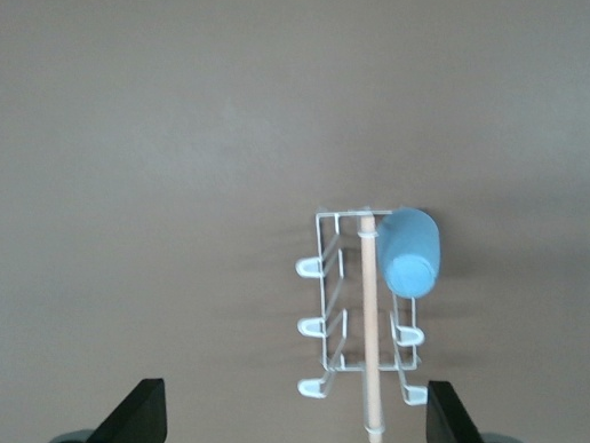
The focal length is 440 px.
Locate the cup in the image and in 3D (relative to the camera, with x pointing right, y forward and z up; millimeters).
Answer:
(411, 252), at (121, 455, -32)

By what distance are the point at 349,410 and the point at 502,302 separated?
276 millimetres

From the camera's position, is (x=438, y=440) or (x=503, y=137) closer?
(x=438, y=440)

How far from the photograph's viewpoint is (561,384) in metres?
0.602

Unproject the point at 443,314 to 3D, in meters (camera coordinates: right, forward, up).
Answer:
(0.212, 0.616, -0.132)

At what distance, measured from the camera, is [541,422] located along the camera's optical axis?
0.613 meters

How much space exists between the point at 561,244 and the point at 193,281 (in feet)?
1.718

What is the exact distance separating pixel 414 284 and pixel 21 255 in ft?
1.949

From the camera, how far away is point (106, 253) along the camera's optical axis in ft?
2.222

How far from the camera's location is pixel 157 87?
2.087 ft

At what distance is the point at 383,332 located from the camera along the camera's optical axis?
0.632 metres

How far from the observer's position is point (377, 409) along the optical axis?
465mm

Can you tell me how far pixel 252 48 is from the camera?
61.1 centimetres

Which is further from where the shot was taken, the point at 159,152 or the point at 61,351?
the point at 61,351

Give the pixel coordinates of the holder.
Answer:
(332, 326)

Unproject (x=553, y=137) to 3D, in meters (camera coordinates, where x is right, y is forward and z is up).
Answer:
(0.342, 0.566, 0.111)

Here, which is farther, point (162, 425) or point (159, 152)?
point (159, 152)

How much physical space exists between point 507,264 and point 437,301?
108 millimetres

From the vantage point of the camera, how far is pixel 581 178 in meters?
0.567
